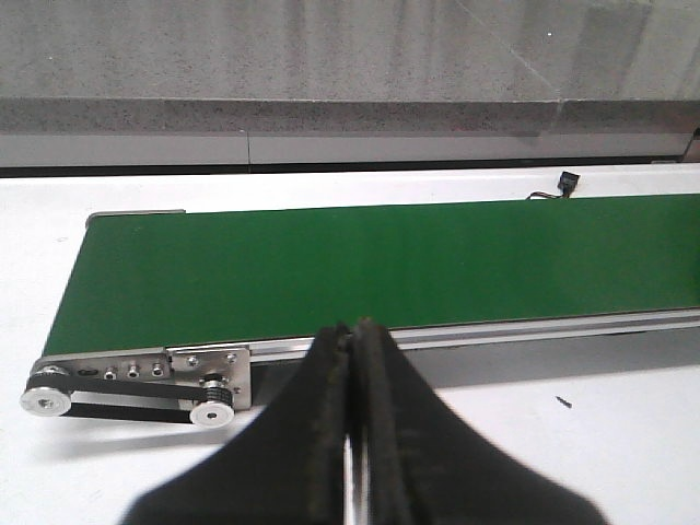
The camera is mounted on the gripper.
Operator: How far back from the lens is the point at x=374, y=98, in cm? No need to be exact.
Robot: Maybe 63 centimetres.
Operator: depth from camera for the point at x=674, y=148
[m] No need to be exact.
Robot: The depth is 0.74 metres.
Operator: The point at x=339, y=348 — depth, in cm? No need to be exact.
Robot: About 10 centimetres from the camera.
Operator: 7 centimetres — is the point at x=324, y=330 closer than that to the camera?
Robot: nope
